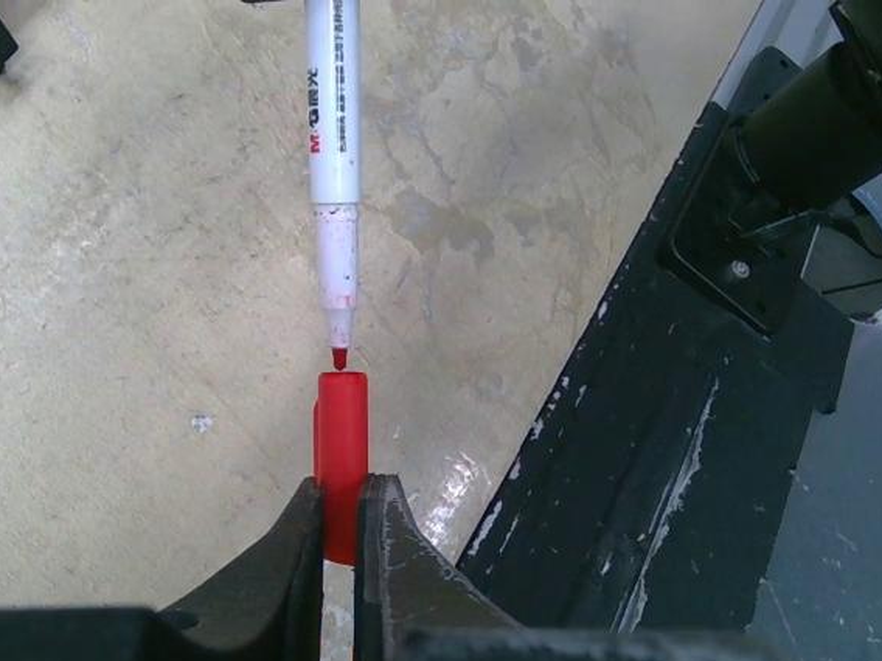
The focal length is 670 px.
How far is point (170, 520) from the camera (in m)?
0.201
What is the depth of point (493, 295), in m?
0.274
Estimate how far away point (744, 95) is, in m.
0.374
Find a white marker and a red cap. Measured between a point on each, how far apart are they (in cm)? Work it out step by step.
White marker: pixel (333, 174), depth ≈ 13.7 cm
Red cap: pixel (340, 442), depth ≈ 14.1 cm
Gap across the image ≈ 5.6 cm
Depth gap = 14.1 - 13.7 = 0.4 cm
Total distance = sqrt(gap across the image^2 + depth gap^2) = sqrt(5.6^2 + 0.4^2) = 5.6 cm
